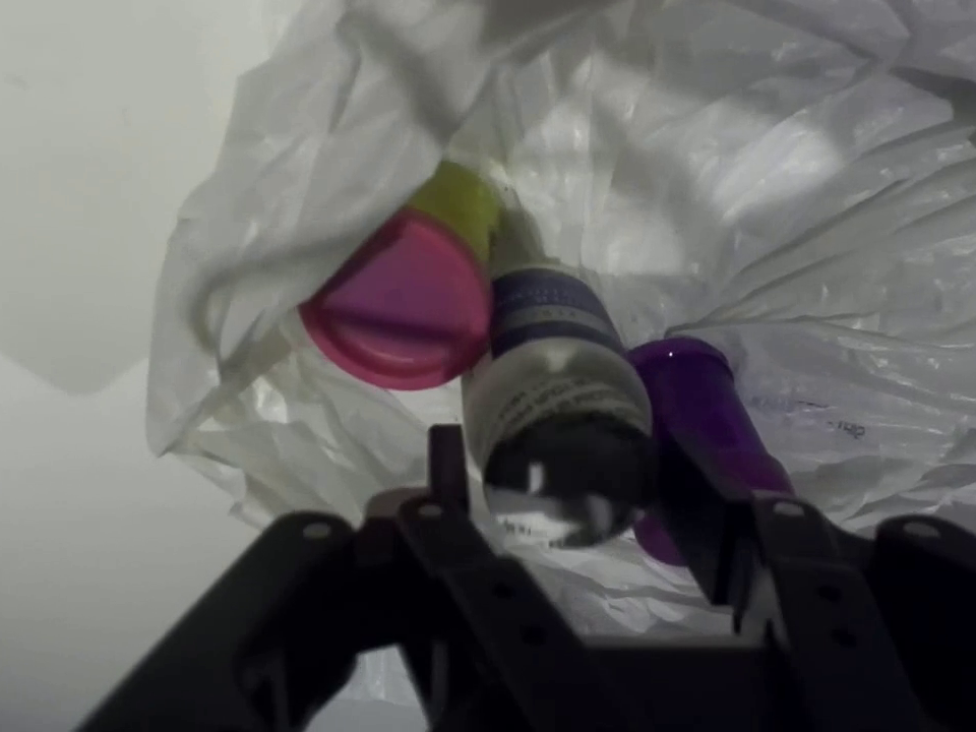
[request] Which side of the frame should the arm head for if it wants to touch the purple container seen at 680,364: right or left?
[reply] Right.
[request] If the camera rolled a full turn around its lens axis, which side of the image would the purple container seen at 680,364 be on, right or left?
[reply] Right.
